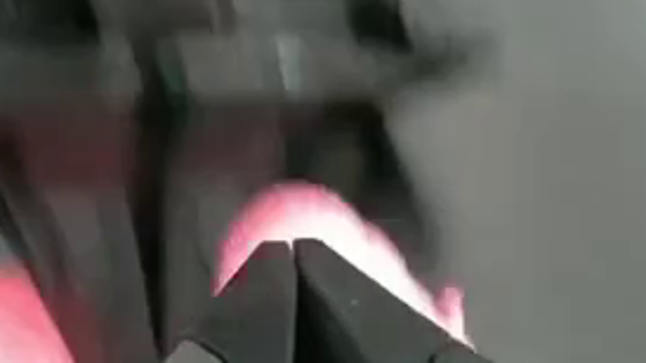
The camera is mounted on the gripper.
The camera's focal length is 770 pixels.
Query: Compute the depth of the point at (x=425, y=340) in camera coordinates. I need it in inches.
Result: 3.0
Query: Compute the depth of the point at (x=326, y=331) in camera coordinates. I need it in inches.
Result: 3.3
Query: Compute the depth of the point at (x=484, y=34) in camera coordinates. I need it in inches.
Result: 10.8
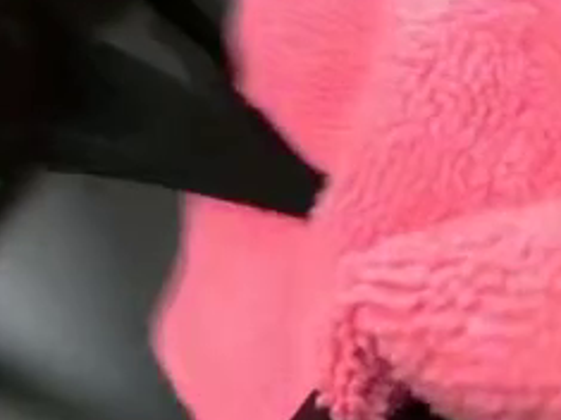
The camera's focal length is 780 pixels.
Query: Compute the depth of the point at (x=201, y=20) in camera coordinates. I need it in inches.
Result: 7.1
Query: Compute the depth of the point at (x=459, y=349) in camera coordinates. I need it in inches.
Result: 3.4
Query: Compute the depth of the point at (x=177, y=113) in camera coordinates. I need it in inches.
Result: 6.5
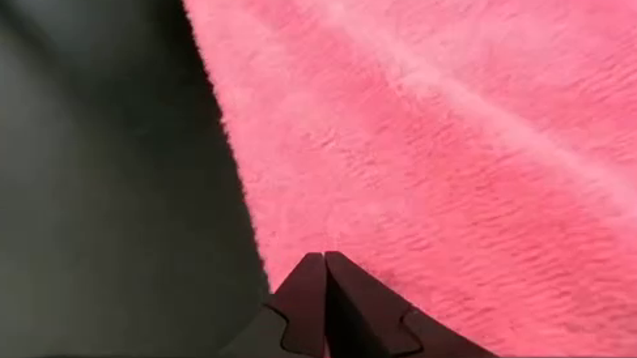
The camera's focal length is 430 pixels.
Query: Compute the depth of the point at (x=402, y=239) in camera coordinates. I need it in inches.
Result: 4.5
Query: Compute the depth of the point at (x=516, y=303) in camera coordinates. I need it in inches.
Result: 4.1
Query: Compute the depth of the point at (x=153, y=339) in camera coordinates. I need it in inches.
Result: 4.9
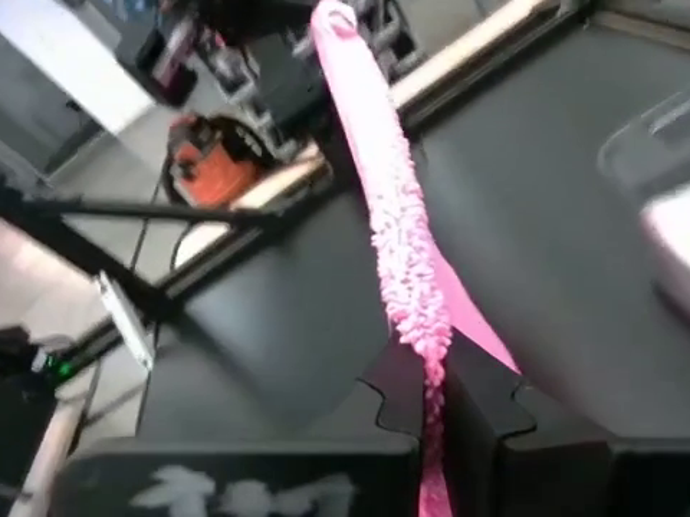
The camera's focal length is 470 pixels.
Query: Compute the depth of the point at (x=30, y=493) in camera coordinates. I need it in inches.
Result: 82.4
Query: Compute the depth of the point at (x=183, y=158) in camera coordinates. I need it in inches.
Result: 102.2
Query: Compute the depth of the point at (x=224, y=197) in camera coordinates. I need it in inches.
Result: 103.4
